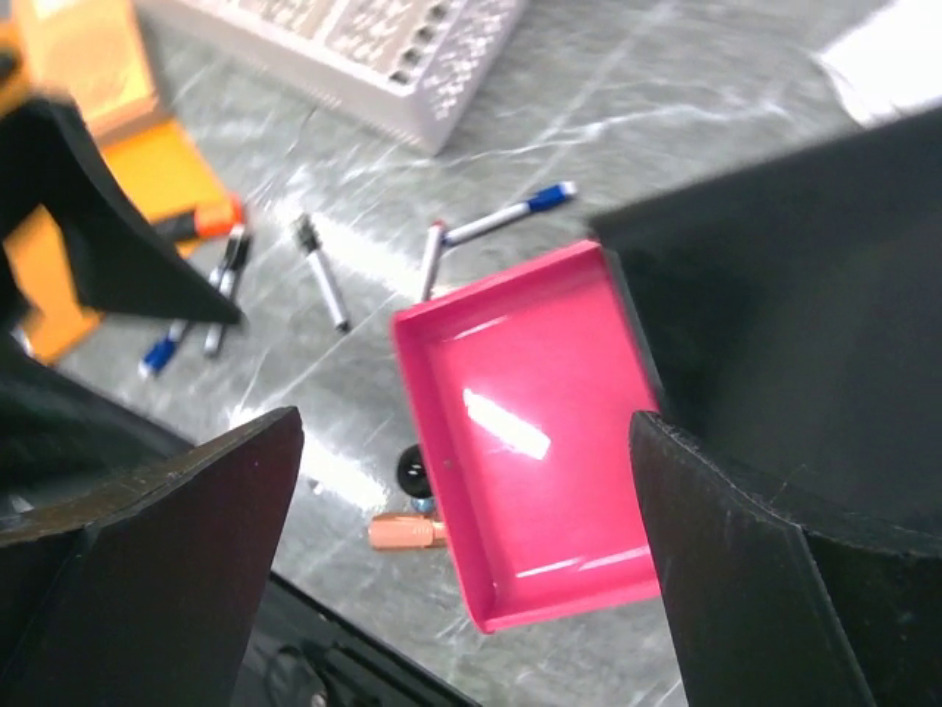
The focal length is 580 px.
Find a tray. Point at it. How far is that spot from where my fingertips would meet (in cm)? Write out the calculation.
Where the fingertips would meet: at (461, 422), depth: about 14.9 cm
Tray: at (524, 379), depth: about 32.5 cm
Forward = object depth - fingertip depth = 32.5 - 14.9 = 17.6 cm
Right of the fingertips: about 2.9 cm
Down from the fingertips: about -0.2 cm
Total distance = sqrt(forward^2 + right^2 + down^2) = sqrt(17.6^2 + 2.9^2 + (-0.2)^2) = 17.8 cm
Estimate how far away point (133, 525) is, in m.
0.080
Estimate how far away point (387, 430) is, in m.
0.457
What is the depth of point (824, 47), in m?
0.457
